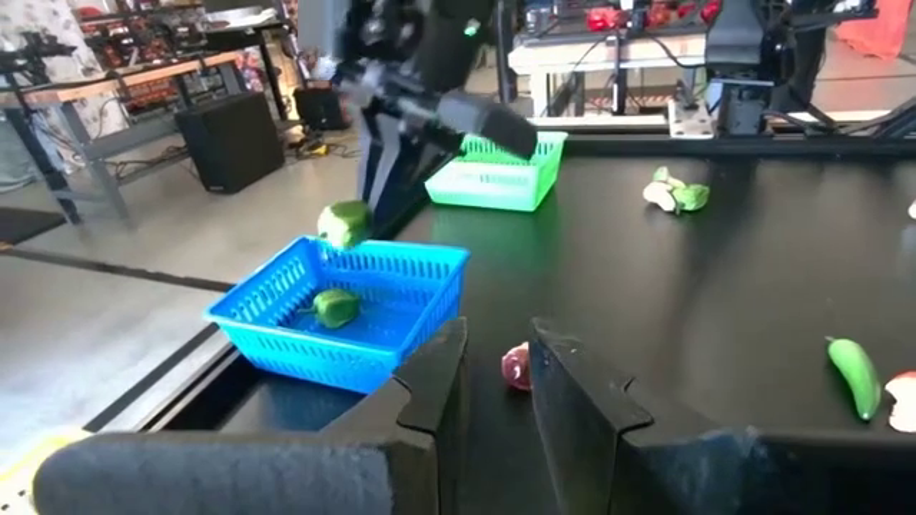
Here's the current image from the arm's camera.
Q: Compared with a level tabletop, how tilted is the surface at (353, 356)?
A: around 80°
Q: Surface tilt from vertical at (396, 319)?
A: around 89°
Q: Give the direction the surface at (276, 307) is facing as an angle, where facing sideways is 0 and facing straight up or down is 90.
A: around 13°
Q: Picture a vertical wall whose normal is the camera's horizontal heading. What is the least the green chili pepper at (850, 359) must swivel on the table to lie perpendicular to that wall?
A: around 17°
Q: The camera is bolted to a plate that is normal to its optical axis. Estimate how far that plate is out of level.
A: around 58°
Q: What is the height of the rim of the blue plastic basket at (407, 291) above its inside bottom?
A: around 2.0 inches
